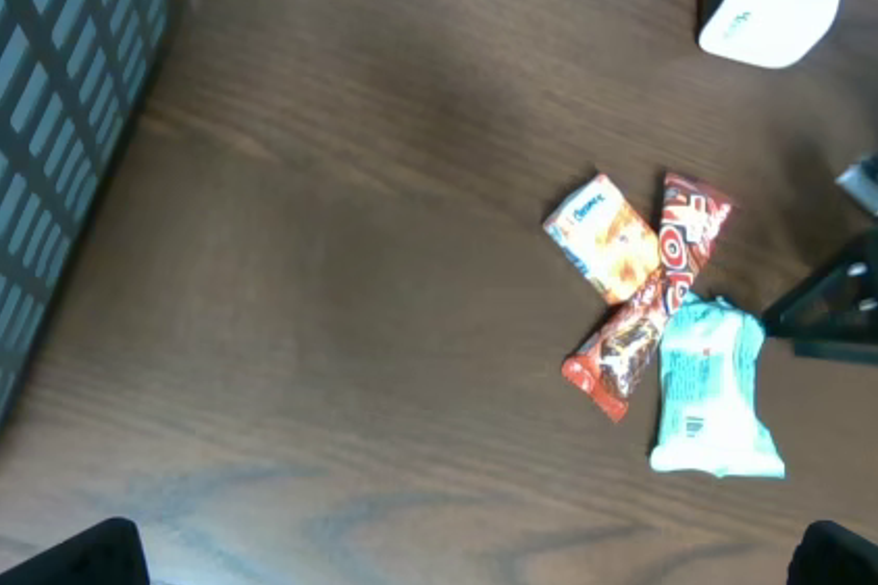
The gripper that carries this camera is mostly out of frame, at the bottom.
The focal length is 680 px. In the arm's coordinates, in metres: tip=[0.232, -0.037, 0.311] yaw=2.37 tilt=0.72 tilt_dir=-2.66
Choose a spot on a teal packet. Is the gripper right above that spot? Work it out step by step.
Teal packet: at (714, 440)
Where the gripper would land: (320, 491)
Offset right in the image ~ 0.258 m
Offset up in the image ~ 0.033 m
Image right, in the arm's axes = (cos(yaw), sin(yaw)) = (cos(2.37), sin(2.37)) = (-0.717, 0.697)
Image up, in the arm's axes = (-sin(yaw), cos(yaw)) = (-0.697, -0.717)
Move = offset right * image right + offset up * image up = 0.258 * (-0.717, 0.697) + 0.033 * (-0.697, -0.717) = (-0.208, 0.156) m
New position = tip + move = (0.232, -0.037) + (-0.208, 0.156) = (0.024, 0.119) m
Length of the move = sqrt((-0.208)**2 + 0.156**2) = 0.260 m
Lined up (within 0.02 m)? 0.260 >= 0.02, so no
